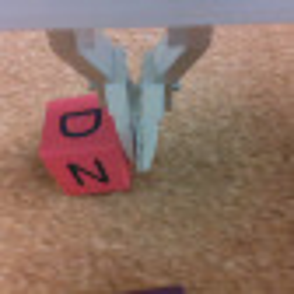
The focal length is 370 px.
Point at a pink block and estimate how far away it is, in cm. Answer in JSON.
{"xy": [82, 148], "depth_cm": 15.9}
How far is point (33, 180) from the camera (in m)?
0.198
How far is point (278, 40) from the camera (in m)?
0.269
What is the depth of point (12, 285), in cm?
16.5
